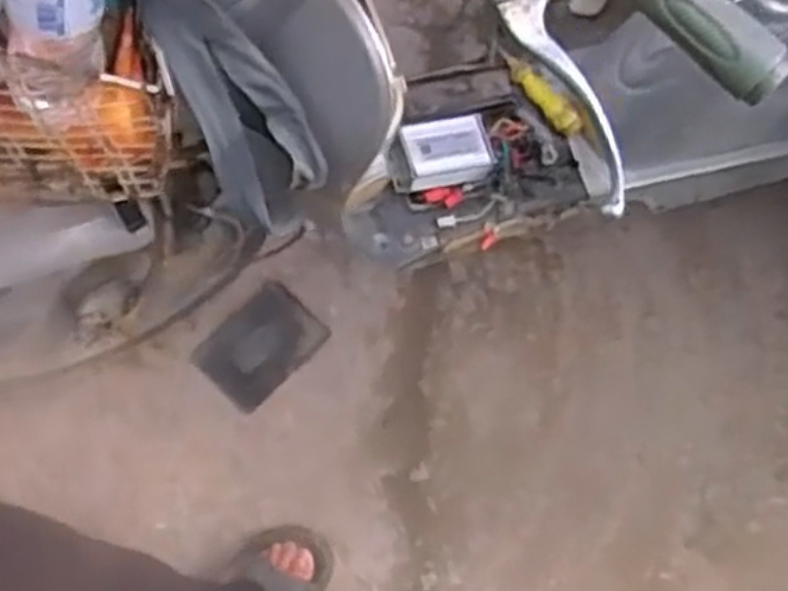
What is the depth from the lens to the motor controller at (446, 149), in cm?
115.1
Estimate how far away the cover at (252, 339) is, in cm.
142.7
